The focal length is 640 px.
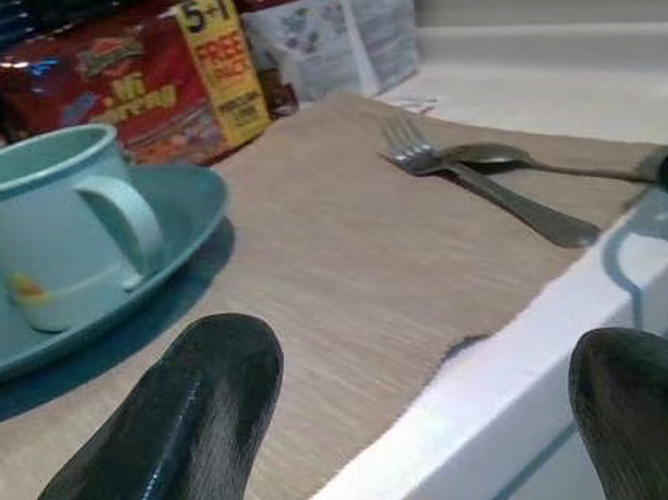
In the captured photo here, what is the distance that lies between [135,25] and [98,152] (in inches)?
8.40

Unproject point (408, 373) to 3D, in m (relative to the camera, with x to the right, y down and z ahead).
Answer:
(0.028, 0.047, 0.237)

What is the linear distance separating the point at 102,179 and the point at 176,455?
0.249m

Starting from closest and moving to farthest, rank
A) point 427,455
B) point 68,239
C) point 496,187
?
point 427,455, point 68,239, point 496,187

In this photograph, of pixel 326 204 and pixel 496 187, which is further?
pixel 326 204

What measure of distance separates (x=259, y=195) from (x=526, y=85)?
0.230 metres

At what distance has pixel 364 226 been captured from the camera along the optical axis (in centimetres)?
35.3

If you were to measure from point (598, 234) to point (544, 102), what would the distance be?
0.648 ft

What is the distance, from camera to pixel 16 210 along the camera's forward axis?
286mm

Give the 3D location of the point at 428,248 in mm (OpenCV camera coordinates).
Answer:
(47, 0, 315)

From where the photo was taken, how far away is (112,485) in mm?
61

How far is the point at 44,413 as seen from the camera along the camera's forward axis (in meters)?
0.274

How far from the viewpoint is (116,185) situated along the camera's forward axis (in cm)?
28.7

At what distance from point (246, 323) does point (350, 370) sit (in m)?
0.157

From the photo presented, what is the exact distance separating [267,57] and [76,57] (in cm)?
15.3

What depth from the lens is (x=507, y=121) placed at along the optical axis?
445 mm

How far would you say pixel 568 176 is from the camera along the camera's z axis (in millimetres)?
343

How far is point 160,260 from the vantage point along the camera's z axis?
302 millimetres

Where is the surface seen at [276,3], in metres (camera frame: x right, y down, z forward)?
(-0.045, -0.195, 0.519)

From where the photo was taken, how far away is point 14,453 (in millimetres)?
255

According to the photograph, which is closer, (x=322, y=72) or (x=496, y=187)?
(x=496, y=187)

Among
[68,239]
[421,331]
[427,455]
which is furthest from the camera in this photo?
[68,239]

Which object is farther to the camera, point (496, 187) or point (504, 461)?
point (496, 187)
